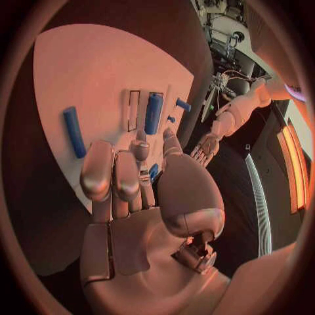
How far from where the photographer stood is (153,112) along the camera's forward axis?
14.9 cm

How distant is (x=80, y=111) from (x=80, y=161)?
57mm

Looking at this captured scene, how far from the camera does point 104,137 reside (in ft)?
0.405

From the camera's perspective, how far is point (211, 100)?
1.339 m

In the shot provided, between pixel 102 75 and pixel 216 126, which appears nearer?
pixel 102 75

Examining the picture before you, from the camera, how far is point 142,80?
0.127 meters

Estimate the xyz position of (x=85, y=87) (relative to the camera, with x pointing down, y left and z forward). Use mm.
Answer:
(-64, 80, 69)

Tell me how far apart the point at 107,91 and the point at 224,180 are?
5.680 feet

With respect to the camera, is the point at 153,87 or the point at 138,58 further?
the point at 153,87

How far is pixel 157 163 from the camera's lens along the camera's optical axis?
1.205 ft

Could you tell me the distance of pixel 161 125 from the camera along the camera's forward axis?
0.793 feet

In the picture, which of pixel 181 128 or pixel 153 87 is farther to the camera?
pixel 181 128

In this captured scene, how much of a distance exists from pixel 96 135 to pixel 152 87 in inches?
4.78

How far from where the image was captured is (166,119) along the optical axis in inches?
9.60

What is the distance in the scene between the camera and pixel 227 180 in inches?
48.85

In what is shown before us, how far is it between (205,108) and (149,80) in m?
1.726

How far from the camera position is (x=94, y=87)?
78 mm

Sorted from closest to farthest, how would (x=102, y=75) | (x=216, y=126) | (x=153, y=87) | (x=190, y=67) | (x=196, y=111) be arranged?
(x=102, y=75) < (x=153, y=87) < (x=190, y=67) < (x=216, y=126) < (x=196, y=111)

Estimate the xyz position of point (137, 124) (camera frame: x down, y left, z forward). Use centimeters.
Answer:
(-4.7, 3.2, 15.4)

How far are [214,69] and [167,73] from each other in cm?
64.6

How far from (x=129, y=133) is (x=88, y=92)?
3.80 inches

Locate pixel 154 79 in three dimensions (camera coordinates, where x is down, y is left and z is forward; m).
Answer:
(-0.119, 0.001, 0.144)

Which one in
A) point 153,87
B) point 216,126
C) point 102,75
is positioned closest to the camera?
point 102,75
